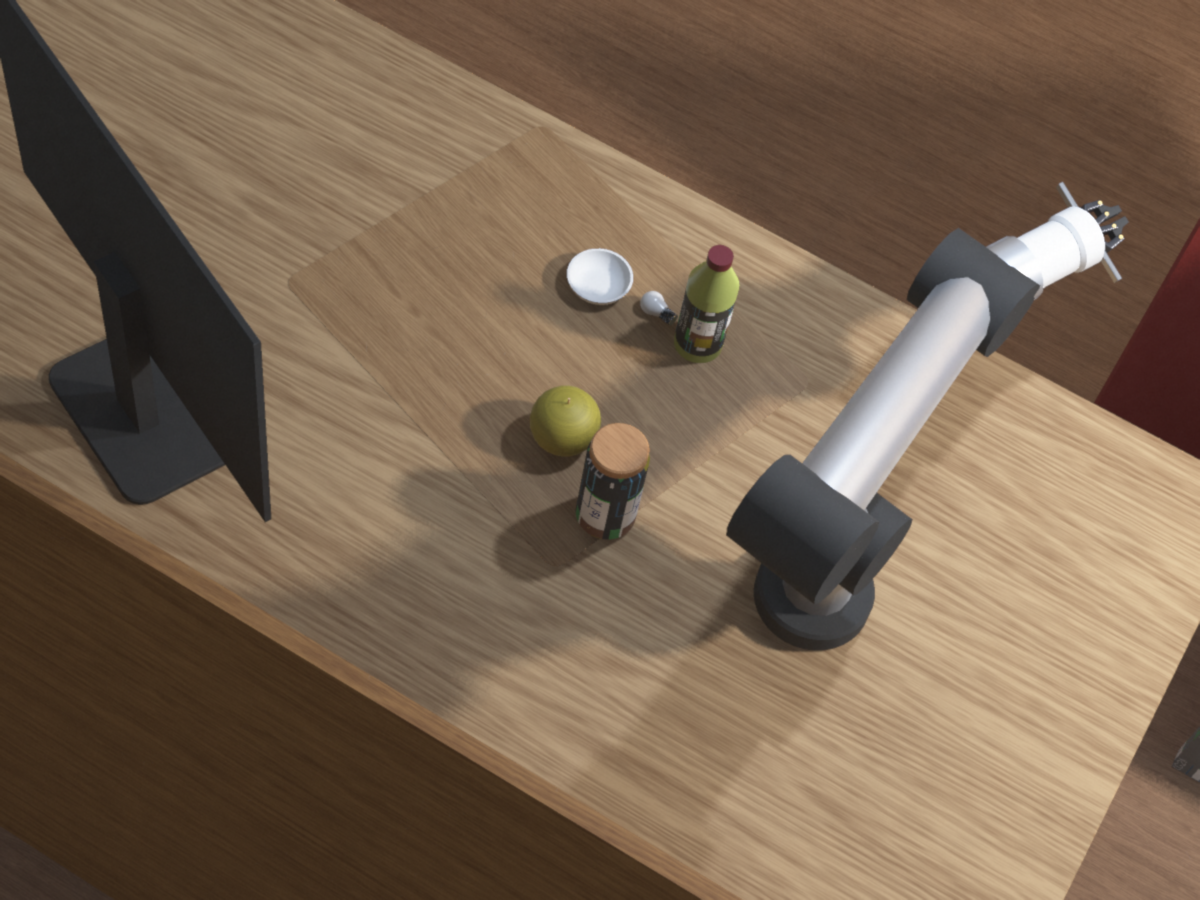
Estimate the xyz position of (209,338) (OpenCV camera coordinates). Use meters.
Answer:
(-0.382, -0.109, 2.042)

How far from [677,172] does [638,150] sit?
0.282 ft

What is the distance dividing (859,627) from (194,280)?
2.783 feet

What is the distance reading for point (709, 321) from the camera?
2470 millimetres

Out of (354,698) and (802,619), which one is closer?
(354,698)

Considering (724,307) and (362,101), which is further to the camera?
(362,101)

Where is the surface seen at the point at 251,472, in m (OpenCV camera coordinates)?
(-0.359, 0.023, 2.151)

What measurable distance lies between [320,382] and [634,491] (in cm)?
42.1

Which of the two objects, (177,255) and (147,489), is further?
(147,489)

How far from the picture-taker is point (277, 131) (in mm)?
2664

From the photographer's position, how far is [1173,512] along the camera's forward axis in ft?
8.227

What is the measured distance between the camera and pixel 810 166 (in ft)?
12.850

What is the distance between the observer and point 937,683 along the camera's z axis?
7.728 ft

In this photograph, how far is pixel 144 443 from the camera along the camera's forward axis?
94.35 inches

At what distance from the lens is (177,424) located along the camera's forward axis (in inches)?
95.04

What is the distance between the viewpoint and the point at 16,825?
3.039 m

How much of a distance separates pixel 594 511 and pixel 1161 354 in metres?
1.295
